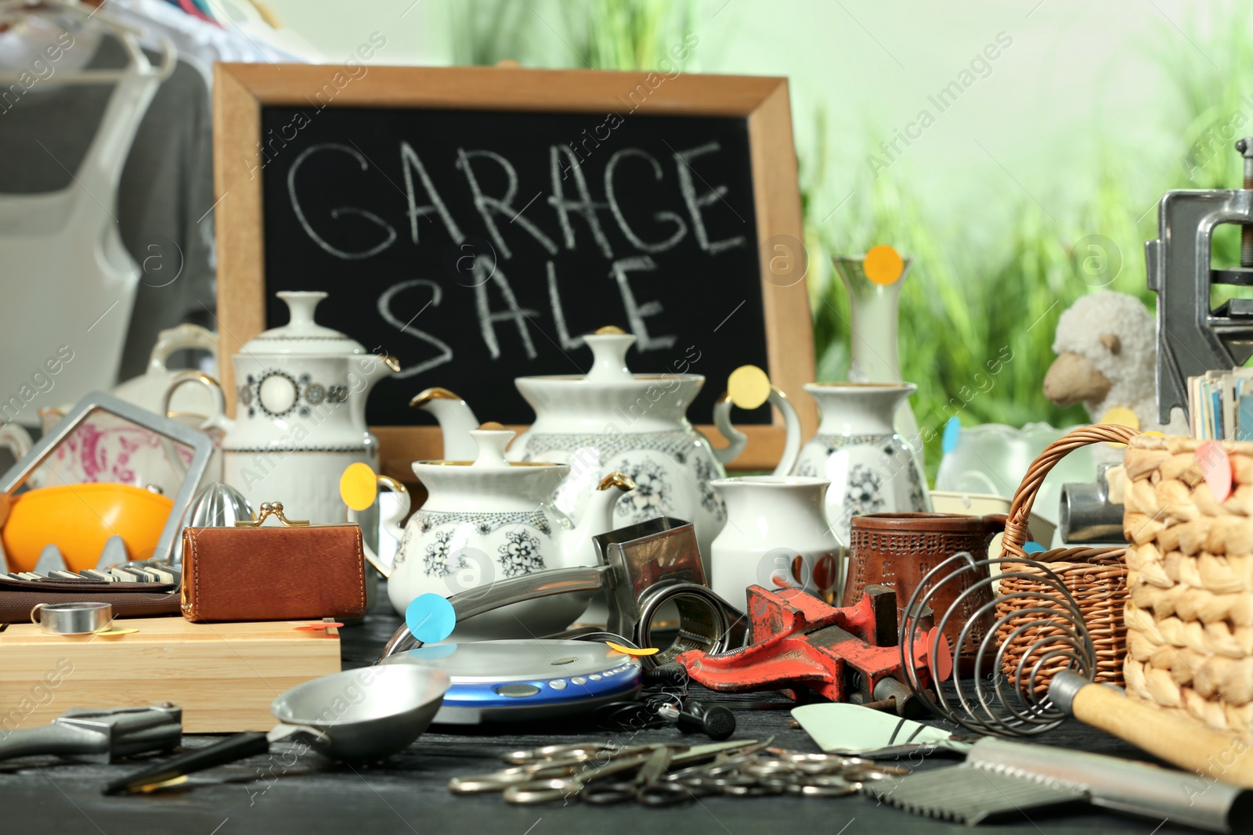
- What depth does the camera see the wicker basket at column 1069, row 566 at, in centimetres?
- roughly 93.9 cm
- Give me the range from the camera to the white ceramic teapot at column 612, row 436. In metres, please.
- roughly 1.123 m
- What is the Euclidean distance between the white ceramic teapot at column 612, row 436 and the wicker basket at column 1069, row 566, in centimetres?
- roughly 31.2 cm
